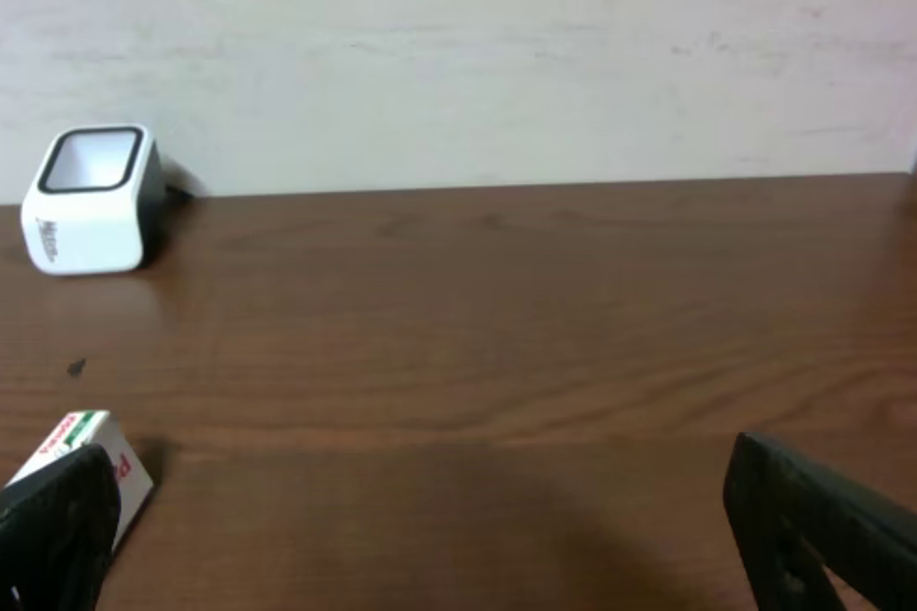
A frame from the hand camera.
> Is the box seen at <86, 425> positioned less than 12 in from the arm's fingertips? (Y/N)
Y.
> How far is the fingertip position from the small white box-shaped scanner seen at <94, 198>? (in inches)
17.6 in.
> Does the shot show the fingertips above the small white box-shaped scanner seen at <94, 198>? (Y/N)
N.
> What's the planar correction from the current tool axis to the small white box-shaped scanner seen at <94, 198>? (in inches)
Left 9.6 in / down 2.7 in.
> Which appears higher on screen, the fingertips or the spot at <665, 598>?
The fingertips.
